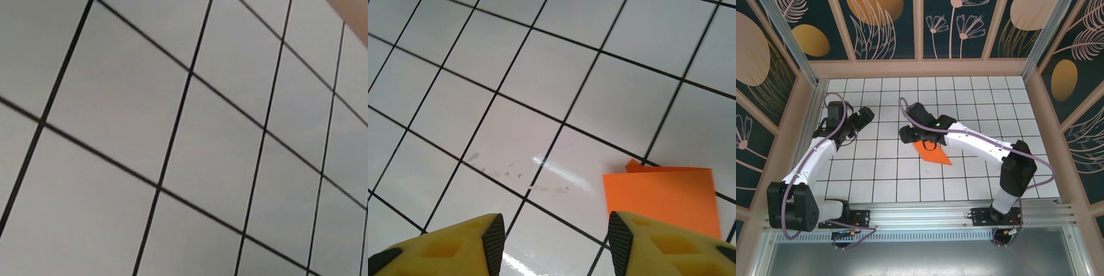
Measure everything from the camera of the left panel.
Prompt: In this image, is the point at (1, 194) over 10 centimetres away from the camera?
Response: yep

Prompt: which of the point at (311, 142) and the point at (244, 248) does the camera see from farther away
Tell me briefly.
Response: The point at (311, 142), I'd say.

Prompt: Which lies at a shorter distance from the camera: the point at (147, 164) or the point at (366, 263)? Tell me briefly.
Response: That would be the point at (147, 164).

